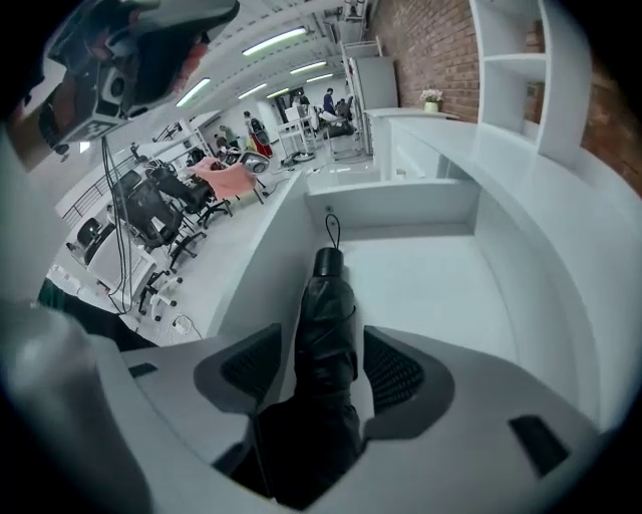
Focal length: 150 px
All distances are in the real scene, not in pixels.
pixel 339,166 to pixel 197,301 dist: 243.7 centimetres.
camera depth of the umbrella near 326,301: 13.4 centimetres.
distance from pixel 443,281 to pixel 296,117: 353.1 centimetres.
